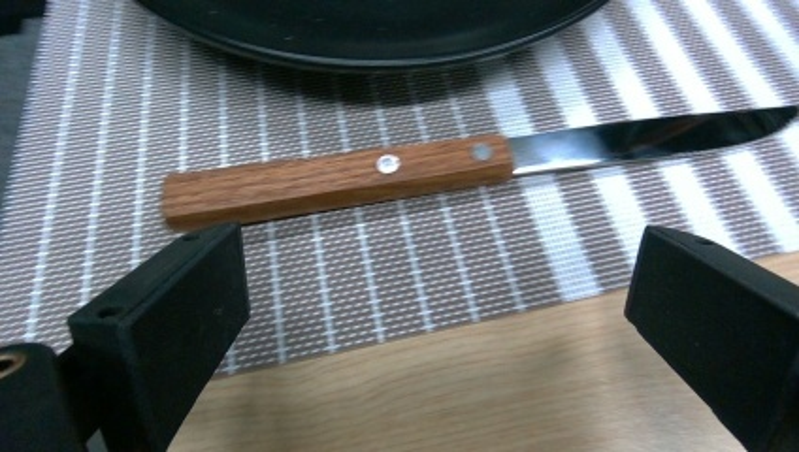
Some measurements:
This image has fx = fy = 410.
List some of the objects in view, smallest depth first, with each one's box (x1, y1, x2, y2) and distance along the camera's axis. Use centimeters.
1. knife with wooden handle: [162, 107, 797, 230], 11.0 cm
2. black plate: [138, 0, 609, 70], 12.7 cm
3. striped woven placemat: [0, 0, 799, 373], 13.7 cm

